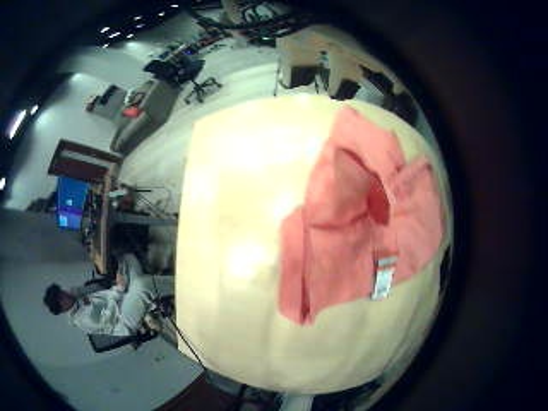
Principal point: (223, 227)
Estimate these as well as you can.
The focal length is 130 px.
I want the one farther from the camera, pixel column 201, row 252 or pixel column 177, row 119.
Pixel column 177, row 119.
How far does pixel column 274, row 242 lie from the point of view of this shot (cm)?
21.3 cm.
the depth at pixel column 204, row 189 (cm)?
29.4 cm.
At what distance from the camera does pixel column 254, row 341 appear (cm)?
21.1 cm.
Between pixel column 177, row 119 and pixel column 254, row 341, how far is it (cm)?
281.7 cm.
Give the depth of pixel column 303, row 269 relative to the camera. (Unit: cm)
16.6 cm.
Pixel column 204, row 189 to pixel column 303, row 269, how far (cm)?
26.0 cm.
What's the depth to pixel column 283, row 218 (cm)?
20.5 cm.
